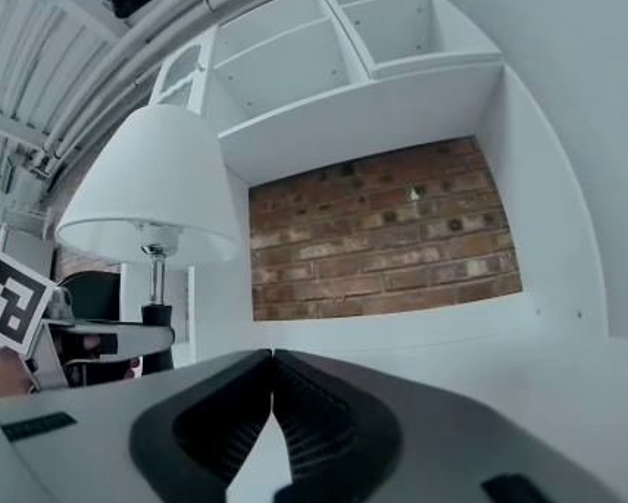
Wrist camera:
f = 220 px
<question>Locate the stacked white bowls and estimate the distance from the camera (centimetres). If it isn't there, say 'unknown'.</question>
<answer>unknown</answer>
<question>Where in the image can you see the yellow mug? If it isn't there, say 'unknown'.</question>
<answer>unknown</answer>
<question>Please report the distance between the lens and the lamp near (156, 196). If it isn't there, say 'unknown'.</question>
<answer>13.8 cm</answer>
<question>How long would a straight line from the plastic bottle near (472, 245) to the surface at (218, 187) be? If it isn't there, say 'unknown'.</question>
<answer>unknown</answer>
